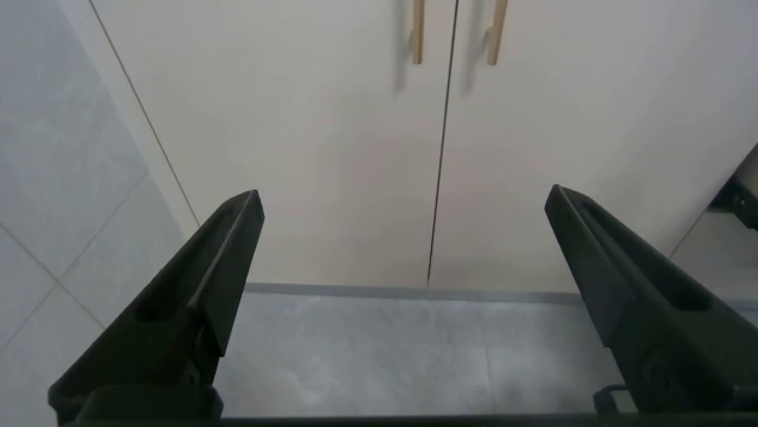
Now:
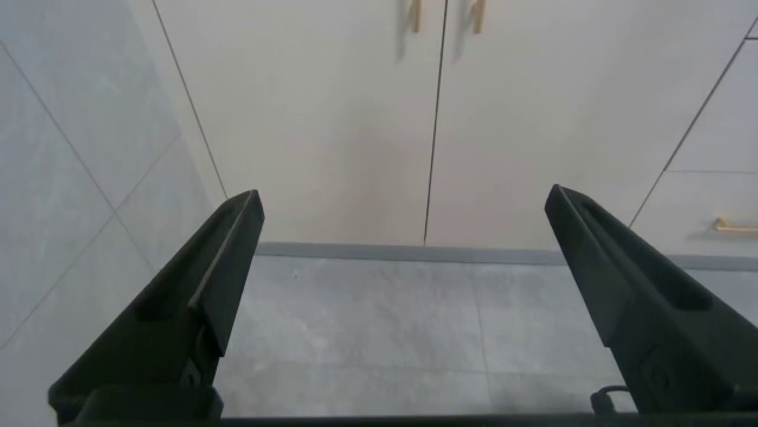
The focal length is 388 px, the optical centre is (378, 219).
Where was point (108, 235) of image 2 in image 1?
[47, 313]
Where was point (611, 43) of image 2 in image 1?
[654, 73]
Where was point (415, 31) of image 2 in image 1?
[417, 62]
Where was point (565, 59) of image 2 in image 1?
[597, 92]
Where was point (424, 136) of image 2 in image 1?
[428, 176]
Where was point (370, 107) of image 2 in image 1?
[364, 145]
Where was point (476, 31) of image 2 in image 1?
[491, 62]
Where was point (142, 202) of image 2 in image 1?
[96, 263]
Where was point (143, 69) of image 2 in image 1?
[94, 107]
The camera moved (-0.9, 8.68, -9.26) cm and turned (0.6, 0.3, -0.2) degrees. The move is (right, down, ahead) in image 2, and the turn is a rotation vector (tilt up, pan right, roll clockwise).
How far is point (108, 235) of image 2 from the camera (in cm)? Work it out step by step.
Same point in image 1: (47, 313)
Lens distortion: small
With the camera's turn undone = (47, 313) rotated by (-0.6, -0.3, 0.2) degrees = (42, 317)
Shift in y = 317 − 235 = 82 px
Pixels from centre = 317 − 219 = 98 px
Depth = (focal length × move down − pixels from centre × move ahead) / shift = (388 × 8.68 − 98 × (-9.26)) / 82 = (3367.84 − (-907.48)) / 82 = 4275.32 / 82 = 52.1 cm
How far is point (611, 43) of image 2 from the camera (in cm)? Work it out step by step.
Same point in image 1: (654, 73)
Lens distortion: small
With the camera's turn undone = (654, 73) rotated by (-0.6, -0.3, 0.2) degrees = (650, 79)
Shift in x = 650 − 611 = 39 px
Pixels from centre = 650 − 378 = 272 px
Depth = (focal length × move right − pixels from centre × move ahead) / shift = (388 × (-0.9) − 272 × (-9.26)) / 39 = (-349.2 − (-2518.72)) / 39 = 2169.52 / 39 = 55.6 cm
